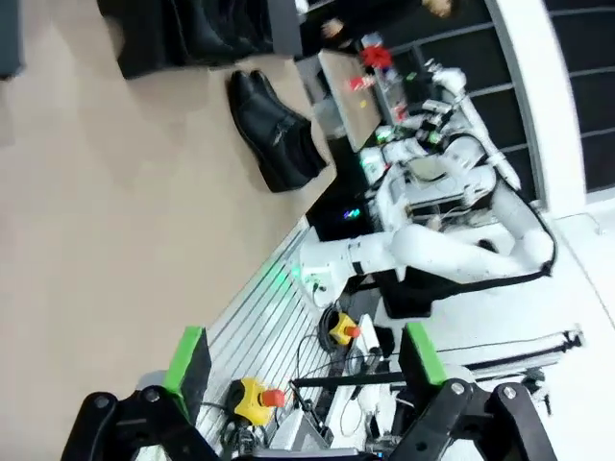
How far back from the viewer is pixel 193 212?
49.1 cm

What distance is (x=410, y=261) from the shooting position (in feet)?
2.859

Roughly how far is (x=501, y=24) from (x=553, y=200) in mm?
2143

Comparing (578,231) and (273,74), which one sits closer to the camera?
(273,74)

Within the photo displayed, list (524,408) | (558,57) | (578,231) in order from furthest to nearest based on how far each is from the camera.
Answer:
(578,231) → (558,57) → (524,408)

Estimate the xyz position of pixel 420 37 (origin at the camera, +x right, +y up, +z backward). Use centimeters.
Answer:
(129.1, 225.6, -338.5)

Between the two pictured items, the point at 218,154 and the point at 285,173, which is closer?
the point at 218,154

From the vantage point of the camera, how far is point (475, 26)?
10.078 feet

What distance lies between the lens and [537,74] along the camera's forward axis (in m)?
2.933

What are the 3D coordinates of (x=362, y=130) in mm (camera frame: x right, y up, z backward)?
(353, 670, -2123)

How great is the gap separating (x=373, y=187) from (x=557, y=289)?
2.276 meters

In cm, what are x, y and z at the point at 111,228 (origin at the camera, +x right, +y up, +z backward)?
(-22.5, 0.9, -35.8)

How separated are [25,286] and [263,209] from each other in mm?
467

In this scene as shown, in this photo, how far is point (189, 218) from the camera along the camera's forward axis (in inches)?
18.96

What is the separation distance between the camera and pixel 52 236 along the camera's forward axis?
0.940 feet

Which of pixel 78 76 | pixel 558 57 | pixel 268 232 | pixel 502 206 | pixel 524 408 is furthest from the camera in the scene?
pixel 558 57

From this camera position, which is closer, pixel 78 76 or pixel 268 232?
pixel 78 76

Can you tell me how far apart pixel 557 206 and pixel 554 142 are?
0.806 m

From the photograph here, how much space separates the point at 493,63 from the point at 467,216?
72.29 inches

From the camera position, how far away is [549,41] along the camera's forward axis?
268.8cm

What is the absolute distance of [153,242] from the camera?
41.4cm

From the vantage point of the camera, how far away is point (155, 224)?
42.1cm

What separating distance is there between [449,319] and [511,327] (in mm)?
619
